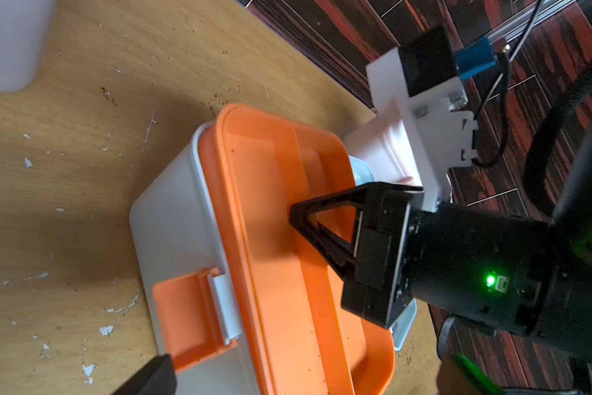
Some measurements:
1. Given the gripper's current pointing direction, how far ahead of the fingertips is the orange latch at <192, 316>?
~39 mm
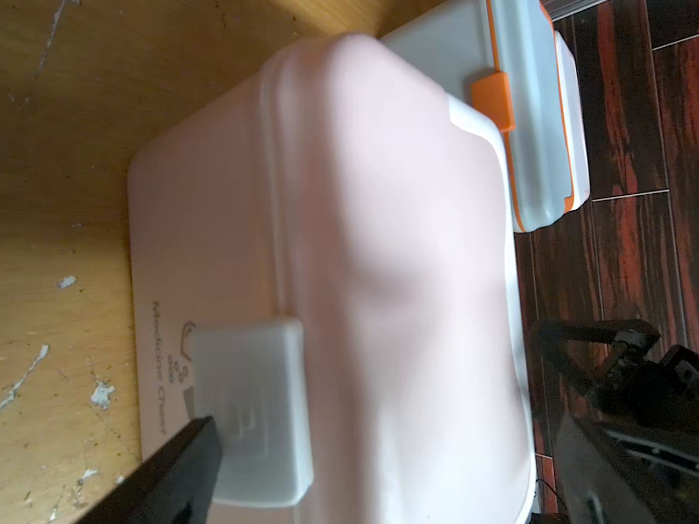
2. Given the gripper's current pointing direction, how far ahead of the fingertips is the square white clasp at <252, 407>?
~6 mm
